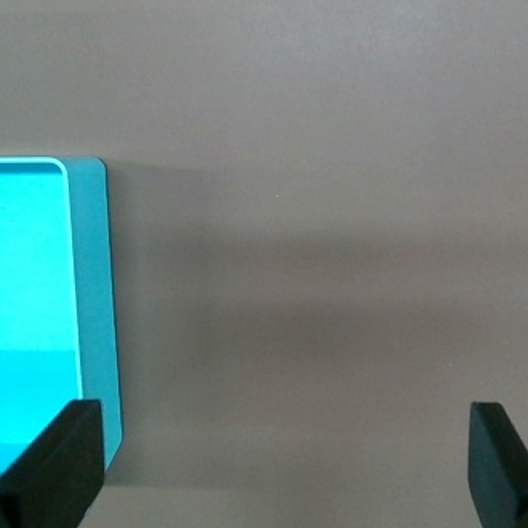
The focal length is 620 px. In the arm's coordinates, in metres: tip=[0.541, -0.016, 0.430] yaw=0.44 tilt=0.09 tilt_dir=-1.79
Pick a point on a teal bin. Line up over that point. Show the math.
Teal bin: at (92, 271)
Spot straight below the gripper: (341, 175)
Gap right in the image ≈ -0.226 m
Gap up in the image ≈ -0.078 m
Image right, in the arm's axes = (cos(yaw), sin(yaw)) = (cos(0.44), sin(0.44)) = (0.905, 0.426)
Image up, in the arm's axes = (-sin(yaw), cos(yaw)) = (-0.426, 0.905)
Move = gap right * image right + gap up * image up = -0.226 * (0.905, 0.426) + (-0.078) * (-0.426, 0.905) = (-0.171, -0.167) m
New position = tip + move = (0.541, -0.016) + (-0.171, -0.167) = (0.370, -0.183) m
Distance to move = sqrt((-0.171)^2 + (-0.167)^2) = 0.239 m
Lined up before moving (within 0.02 m)? 0.239 >= 0.02, so no
